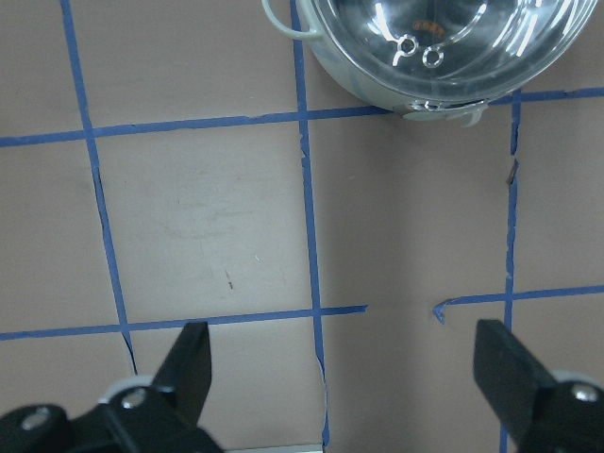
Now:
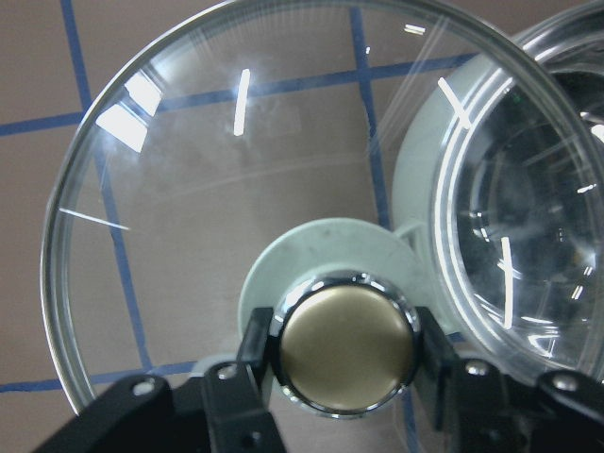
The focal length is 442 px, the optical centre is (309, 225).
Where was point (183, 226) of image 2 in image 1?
out of view
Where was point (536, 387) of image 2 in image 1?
on the gripper
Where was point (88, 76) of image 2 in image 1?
out of view
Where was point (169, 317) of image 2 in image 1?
[110, 82]
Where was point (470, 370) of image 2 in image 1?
on the gripper
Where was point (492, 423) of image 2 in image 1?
on the gripper
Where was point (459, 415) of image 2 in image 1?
on the gripper
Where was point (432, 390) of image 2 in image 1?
on the gripper
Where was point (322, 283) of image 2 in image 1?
out of view
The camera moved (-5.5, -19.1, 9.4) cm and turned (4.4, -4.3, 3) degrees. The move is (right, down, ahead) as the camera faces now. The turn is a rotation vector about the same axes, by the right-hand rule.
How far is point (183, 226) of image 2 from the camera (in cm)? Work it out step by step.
Same point in image 1: out of view, so can't triangulate
Depth ≈ 39.4 cm
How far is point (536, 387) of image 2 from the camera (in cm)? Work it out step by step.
Same point in image 1: it moves with the camera, so can't triangulate
Depth ≈ 10.2 cm
